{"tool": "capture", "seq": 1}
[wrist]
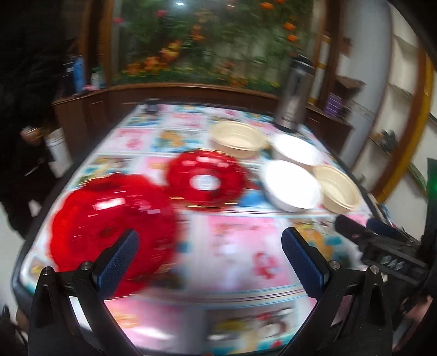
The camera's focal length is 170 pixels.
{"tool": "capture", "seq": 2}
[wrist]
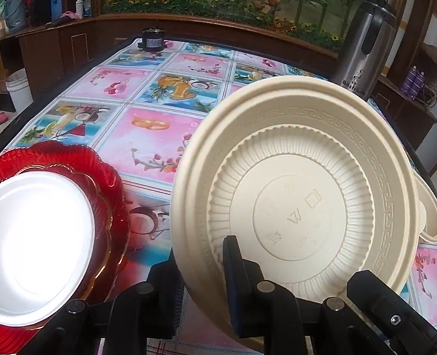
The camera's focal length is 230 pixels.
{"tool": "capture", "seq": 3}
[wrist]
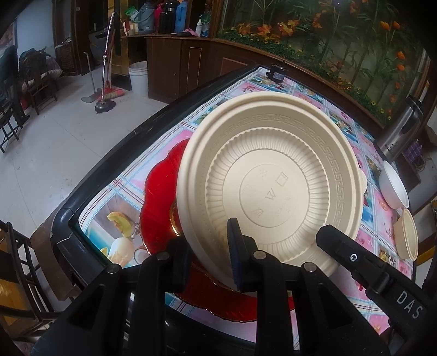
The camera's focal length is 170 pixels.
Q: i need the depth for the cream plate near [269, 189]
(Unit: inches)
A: 5.5 in.
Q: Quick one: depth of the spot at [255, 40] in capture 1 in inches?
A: 39.7 in.
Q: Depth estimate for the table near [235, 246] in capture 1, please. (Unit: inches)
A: 9.2 in.
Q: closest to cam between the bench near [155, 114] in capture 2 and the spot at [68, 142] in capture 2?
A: The spot at [68, 142] in capture 2.
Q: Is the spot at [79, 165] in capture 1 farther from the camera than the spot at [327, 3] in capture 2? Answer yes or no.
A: No.
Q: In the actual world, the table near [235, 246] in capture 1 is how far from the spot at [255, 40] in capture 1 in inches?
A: 59.6 in.
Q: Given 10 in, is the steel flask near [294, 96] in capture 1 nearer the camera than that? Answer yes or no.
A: No.
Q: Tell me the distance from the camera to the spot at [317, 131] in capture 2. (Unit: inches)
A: 5.5 in.
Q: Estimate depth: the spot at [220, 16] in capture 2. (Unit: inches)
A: 43.3 in.
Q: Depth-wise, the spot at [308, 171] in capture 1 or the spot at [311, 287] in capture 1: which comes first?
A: The spot at [311, 287] in capture 1.
